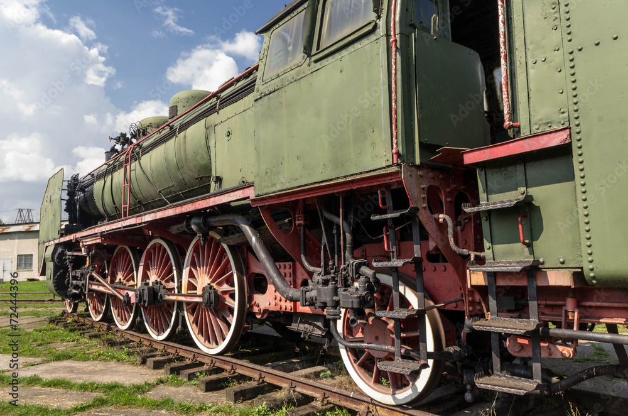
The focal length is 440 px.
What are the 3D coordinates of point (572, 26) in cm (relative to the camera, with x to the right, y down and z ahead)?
(151, -107, 261)

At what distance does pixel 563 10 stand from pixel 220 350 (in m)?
5.38

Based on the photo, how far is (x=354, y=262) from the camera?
3.84m

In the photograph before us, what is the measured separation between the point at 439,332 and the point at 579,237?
1.43m

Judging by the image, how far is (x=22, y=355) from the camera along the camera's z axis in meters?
7.51

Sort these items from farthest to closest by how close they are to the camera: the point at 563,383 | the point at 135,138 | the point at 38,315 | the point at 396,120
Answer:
the point at 38,315 → the point at 135,138 → the point at 396,120 → the point at 563,383

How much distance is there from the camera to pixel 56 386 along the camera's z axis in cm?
551

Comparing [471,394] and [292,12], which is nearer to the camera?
[471,394]

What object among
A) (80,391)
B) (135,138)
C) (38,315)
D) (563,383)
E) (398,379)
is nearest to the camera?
(563,383)

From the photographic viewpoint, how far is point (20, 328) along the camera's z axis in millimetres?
10352

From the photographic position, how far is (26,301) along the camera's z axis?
1673 cm

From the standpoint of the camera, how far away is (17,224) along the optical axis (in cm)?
3384

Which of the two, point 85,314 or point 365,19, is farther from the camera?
point 85,314

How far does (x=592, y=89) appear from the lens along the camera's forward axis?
2477 millimetres

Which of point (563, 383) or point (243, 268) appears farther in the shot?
point (243, 268)

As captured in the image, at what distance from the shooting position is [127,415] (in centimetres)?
445

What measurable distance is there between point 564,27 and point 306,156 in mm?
2135

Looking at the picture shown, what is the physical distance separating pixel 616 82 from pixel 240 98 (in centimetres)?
424

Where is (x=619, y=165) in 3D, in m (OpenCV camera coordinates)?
(1.60, -0.22, 2.34)

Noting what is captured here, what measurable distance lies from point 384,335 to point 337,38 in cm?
263

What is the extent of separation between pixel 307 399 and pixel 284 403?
26cm

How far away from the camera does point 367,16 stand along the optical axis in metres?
3.54

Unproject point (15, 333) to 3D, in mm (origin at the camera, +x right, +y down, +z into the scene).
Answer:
(-6471, 2715, 9641)
